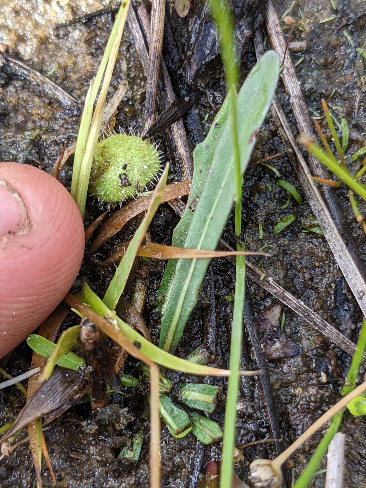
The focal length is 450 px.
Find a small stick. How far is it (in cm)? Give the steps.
Pixel: (284, 295)
Opposite edges: (170, 203), (364, 361)
Apparent size = √((364 - 170)² + (361 - 203)²) = 250 px
Physical size ≈ 2.3 cm
Depth = focal length × physical size / apparent size = 450 × 2.3 / 250 = 4.1 cm
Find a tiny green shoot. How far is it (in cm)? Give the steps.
Pixel: (134, 248)
Opposite edges: (107, 306), (167, 164)
Apparent size = √((167 - 107)² + (306 - 164)²) = 154 px
Physical size ≈ 1.3 cm
Depth = focal length × physical size / apparent size = 450 × 1.3 / 154 = 3.8 cm
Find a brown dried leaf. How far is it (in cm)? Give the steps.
Pixel: (175, 252)
Opposite edges: (106, 259), (268, 255)
Apparent size = √((268 - 106)² + (259 - 255)²) = 162 px
Physical size ≈ 1.4 cm
Depth = focal length × physical size / apparent size = 450 × 1.4 / 162 = 3.9 cm
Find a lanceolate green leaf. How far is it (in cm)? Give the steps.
Pixel: (217, 197)
Opposite edges: (164, 348), (271, 51)
Apparent size = √((271 - 164)² + (348 - 51)²) = 316 px
Physical size ≈ 2.7 cm
Depth = focal length × physical size / apparent size = 450 × 2.7 / 316 = 3.8 cm
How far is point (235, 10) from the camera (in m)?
0.040
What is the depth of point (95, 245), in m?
0.041
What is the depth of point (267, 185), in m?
0.042
